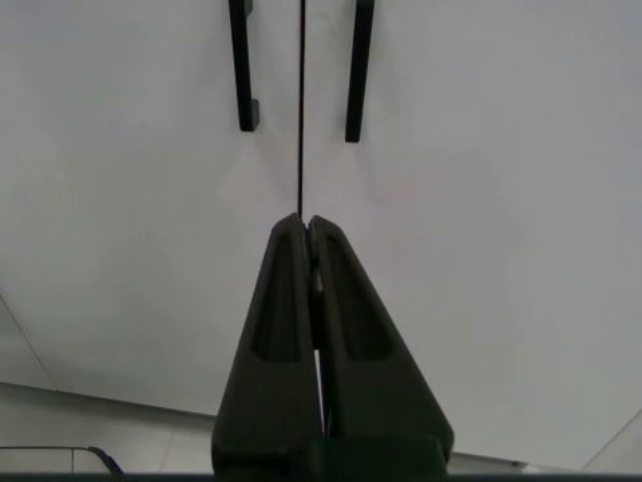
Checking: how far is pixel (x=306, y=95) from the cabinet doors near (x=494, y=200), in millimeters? About 162 mm
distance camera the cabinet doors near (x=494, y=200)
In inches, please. About 13.4 in
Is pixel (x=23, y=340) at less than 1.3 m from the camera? Yes
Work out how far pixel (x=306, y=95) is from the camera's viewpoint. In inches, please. About 11.9 in
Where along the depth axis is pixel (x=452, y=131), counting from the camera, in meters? About 0.310 m
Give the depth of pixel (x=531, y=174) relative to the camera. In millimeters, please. About 325 mm
